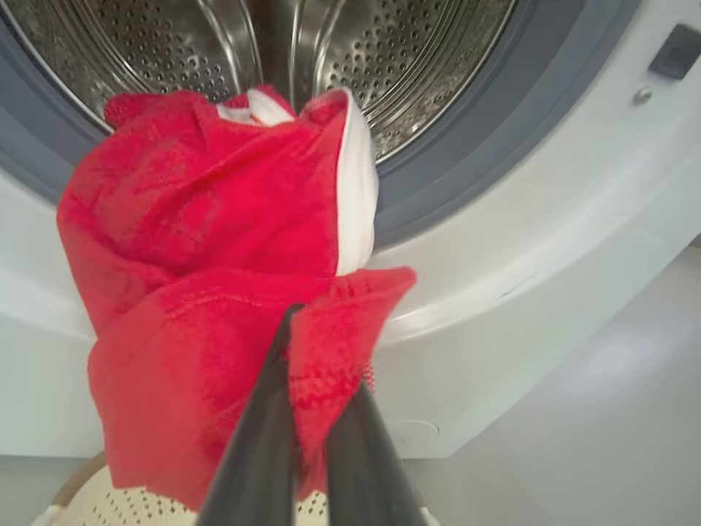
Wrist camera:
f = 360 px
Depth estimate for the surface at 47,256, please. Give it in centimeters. about 22.9 cm
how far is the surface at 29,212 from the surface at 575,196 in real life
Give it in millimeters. about 353 mm
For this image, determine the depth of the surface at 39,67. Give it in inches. about 8.6 in
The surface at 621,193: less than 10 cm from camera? nope
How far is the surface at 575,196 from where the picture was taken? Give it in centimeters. about 23.9 cm
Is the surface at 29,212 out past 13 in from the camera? nope
